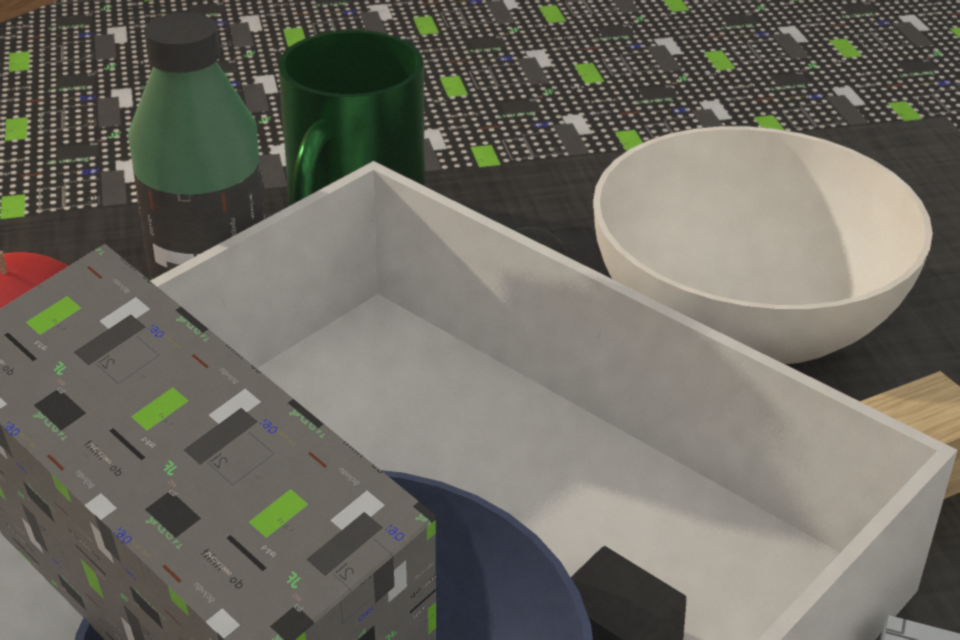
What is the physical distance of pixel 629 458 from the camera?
631mm

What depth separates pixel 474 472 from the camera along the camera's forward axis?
0.62 m

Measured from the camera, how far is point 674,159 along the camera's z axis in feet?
2.43

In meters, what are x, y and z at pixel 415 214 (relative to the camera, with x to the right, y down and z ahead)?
(-0.030, -0.049, 0.675)

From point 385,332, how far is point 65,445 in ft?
0.98

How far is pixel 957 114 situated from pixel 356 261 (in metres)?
2.37

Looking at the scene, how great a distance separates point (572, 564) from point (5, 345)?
0.812 feet

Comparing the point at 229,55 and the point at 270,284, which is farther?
the point at 229,55

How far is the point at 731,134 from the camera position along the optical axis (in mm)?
742

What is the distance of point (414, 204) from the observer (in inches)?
26.48

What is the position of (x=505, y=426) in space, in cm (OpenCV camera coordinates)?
(1.1, 4.7, 64.7)

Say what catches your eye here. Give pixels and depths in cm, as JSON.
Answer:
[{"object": "mug", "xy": [351, 119], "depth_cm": 70.2}]

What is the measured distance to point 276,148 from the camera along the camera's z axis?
8.809 feet

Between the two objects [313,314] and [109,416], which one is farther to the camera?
[313,314]

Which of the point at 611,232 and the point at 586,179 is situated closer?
the point at 611,232

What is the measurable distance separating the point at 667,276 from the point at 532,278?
0.12 m

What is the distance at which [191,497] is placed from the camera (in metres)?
0.40

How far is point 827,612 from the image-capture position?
488 mm
